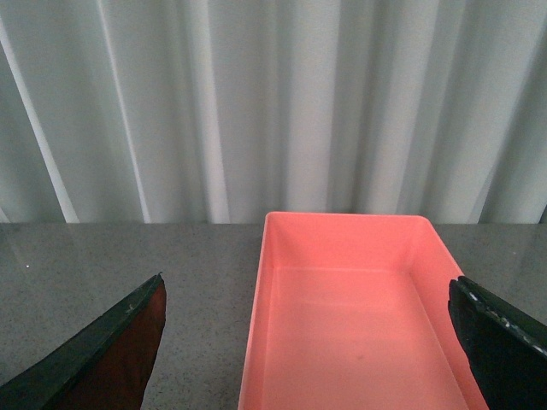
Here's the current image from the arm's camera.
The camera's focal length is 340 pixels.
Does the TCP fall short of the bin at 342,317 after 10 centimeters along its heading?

yes

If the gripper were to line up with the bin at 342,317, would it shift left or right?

right

